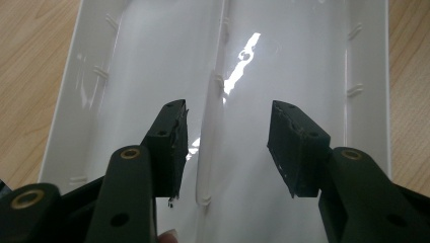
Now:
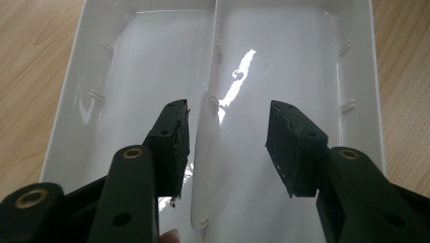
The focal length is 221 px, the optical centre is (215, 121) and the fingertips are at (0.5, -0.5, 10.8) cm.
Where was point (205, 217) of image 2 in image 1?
[208, 195]
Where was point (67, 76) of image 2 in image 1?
[69, 57]
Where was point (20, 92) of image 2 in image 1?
[21, 67]
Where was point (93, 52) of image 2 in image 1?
[97, 27]
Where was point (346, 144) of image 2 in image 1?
[350, 132]
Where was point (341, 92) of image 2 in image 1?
[348, 77]
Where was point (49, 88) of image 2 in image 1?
[50, 64]
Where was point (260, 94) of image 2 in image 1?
[265, 78]
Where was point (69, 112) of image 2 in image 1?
[71, 98]
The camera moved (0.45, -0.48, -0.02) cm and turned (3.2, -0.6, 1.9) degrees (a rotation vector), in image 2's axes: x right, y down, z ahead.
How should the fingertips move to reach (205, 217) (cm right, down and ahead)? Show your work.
Match in image 1: (208, 195)
Lens distortion: small
Without the rotation = (208, 195) rotated by (-3.2, 0.6, -1.9) degrees = (213, 209)
Parallax in x = 213 − 205 = 8 px, too small to triangulate
Estimated depth ≈ 13.3 cm
Right of the camera = (x − centre x) × depth ÷ focal length = (205 − 215) × 13.3 ÷ 221 = -0.6 cm
Down from the camera = (y − centre y) × depth ÷ focal length = (217 − 121) × 13.3 ÷ 221 = 5.8 cm
From the fingertips = (right, down, depth) − fingertips = (-0.6, 5.8, 13.3) − (0.5, -0.5, 10.8) = (-1.1, 6.3, 2.5) cm
Between the fingers? no
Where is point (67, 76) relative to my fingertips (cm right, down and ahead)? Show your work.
Match in image 1: (69, 57)
Lens distortion: small
Without the rotation = (69, 57) rotated by (-3.2, 0.6, -1.9) degrees = (72, 75)
Parallax in x = 72 − 67 = 5 px, too small to triangulate
Estimated depth ≈ 13.3 cm
Right of the camera = (x − centre x) × depth ÷ focal length = (67 − 215) × 13.3 ÷ 221 = -8.9 cm
Down from the camera = (y − centre y) × depth ÷ focal length = (76 − 121) × 13.3 ÷ 221 = -2.7 cm
From the fingertips = (right, down, depth) − fingertips = (-8.9, -2.7, 13.3) − (0.5, -0.5, 10.8) = (-9.4, -2.2, 2.5) cm
Between the fingers? no
